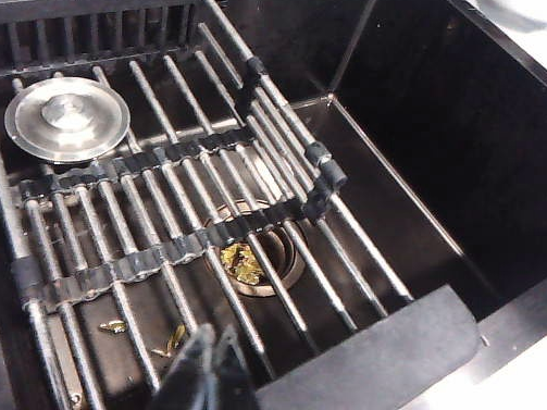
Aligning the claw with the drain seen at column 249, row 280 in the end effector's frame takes 0.009 m left and 0.273 m down.
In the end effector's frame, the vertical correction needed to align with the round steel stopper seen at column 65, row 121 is 0.077 m down.
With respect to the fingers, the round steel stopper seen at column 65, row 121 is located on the left.
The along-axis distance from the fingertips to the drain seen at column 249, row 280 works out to 0.304 m.
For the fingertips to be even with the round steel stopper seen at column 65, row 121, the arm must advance 0.260 m.
